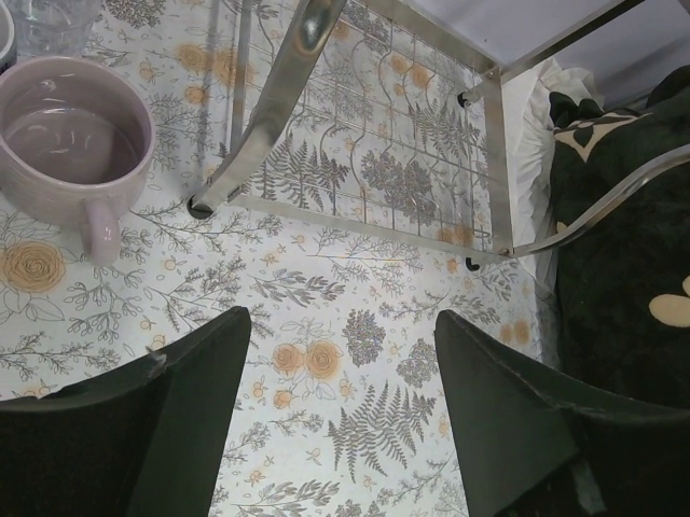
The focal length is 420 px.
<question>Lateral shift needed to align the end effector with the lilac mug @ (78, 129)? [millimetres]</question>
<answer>left 212 millimetres</answer>
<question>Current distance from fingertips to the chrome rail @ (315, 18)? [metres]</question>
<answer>~0.163 metres</answer>
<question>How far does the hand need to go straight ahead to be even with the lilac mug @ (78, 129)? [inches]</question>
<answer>~8.5 inches</answer>
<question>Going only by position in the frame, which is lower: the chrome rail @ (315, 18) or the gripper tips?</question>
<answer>the gripper tips</answer>
